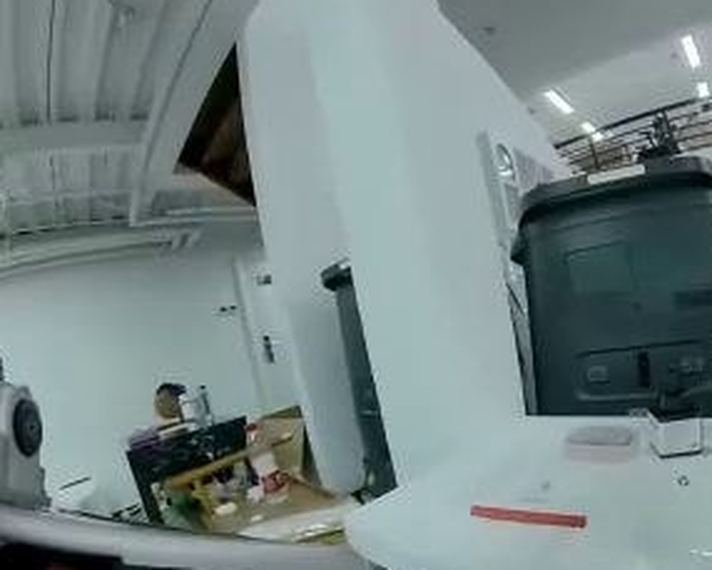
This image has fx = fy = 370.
Distance from camera: which is greater, point [153, 207] or point [319, 148]?
=> point [153, 207]
Point [155, 404] vs point [436, 304]: how much deeper into the scene is the first?
=> 201 cm
Estimate how far from the lens point [230, 344] is.
=> 419 cm
What distance separates point [85, 429] from the camera?
=> 312 cm
